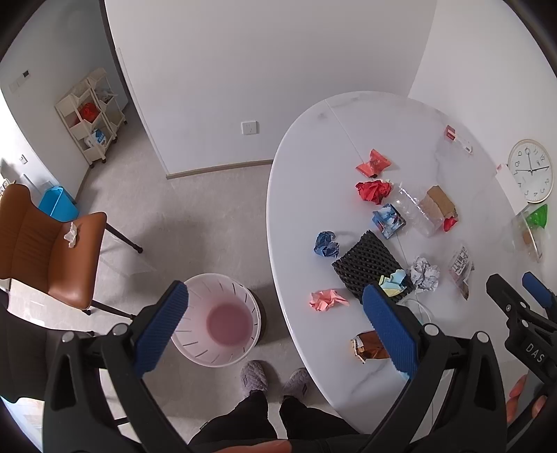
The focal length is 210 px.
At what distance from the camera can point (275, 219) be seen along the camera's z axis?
0.379 meters

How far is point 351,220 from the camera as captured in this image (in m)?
0.381

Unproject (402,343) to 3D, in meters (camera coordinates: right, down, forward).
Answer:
(0.053, 0.048, 0.067)

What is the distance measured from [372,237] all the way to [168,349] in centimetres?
108.2

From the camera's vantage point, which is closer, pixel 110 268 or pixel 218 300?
pixel 218 300

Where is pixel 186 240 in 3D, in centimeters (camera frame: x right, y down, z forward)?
(-51.8, 8.0, 117.6)

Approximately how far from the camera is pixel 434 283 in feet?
0.942

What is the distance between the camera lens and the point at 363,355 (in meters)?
0.252

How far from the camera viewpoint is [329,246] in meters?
0.322

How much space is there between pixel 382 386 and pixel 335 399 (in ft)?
0.262

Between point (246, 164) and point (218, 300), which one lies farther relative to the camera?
point (246, 164)

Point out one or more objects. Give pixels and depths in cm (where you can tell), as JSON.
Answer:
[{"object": "pink bin", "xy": [218, 319], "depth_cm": 70.2}, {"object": "brown chair", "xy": [49, 244]}, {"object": "cream shelf cart", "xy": [91, 115]}]

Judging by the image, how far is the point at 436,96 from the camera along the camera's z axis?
774mm

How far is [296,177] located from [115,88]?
9.578 ft

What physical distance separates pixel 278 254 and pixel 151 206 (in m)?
1.277

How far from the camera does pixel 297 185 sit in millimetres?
417

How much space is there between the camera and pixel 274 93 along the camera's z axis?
38.85 inches

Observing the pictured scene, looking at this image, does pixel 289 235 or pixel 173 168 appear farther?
pixel 173 168
